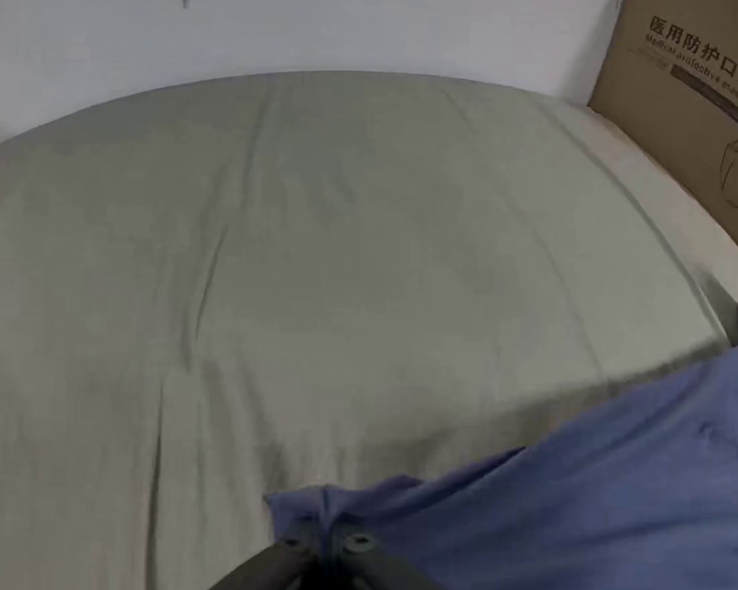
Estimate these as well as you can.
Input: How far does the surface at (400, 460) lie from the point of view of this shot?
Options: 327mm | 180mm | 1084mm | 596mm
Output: 180mm
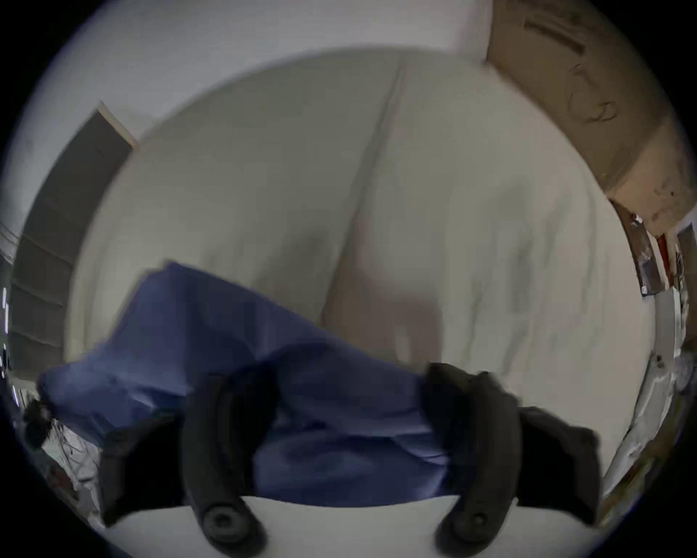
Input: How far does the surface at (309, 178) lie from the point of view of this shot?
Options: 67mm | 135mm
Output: 135mm
